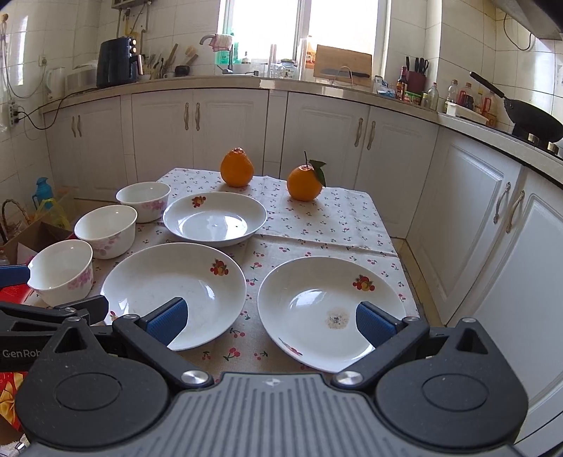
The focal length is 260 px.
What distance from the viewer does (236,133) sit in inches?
46.72

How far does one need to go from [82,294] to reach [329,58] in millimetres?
1658

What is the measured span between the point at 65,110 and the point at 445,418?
77.27 inches

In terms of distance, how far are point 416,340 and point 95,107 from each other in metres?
1.726

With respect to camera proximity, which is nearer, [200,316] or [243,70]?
[200,316]

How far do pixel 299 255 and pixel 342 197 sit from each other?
28.5cm

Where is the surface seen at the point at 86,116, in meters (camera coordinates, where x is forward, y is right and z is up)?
(1.158, -1.140, 0.762)

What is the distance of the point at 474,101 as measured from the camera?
1007mm

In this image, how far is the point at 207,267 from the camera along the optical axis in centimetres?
35.4

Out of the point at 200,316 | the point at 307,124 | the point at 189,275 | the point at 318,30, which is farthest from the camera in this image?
the point at 318,30

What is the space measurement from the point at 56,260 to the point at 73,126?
1529mm

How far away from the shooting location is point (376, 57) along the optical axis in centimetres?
130.1

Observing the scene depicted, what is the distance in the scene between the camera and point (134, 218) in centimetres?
36.5

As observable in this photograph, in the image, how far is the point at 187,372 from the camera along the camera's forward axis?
5.8 centimetres

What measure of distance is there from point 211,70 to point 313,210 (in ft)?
4.719

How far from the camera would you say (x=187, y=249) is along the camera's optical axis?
360 millimetres

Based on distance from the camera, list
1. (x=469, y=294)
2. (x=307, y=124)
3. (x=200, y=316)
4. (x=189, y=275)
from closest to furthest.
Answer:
1. (x=200, y=316)
2. (x=189, y=275)
3. (x=469, y=294)
4. (x=307, y=124)

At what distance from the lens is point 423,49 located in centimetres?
114.5

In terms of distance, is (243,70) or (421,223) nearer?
(421,223)

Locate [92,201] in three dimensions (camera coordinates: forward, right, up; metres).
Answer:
(1.495, -1.254, 0.281)

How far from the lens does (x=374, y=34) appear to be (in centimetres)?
122.9

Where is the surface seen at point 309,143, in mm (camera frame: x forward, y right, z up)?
(1176, 174, 466)

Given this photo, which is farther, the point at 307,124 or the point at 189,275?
the point at 307,124
